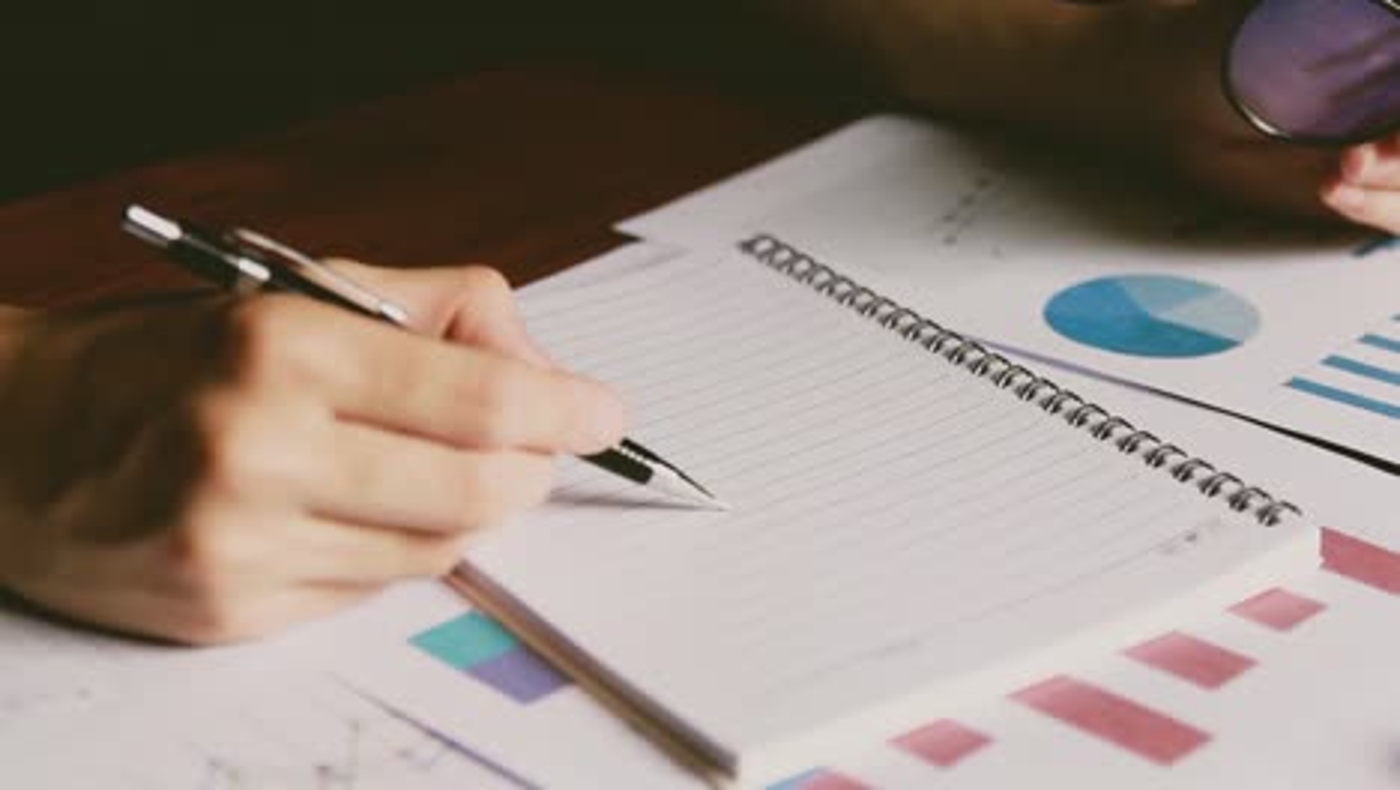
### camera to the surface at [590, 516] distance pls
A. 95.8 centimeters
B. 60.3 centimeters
B.

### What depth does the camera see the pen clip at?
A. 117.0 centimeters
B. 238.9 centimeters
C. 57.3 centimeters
C.

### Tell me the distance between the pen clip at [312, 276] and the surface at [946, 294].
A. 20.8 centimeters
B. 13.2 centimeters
A.

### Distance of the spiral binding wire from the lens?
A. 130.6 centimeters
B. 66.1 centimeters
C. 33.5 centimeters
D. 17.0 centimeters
B.

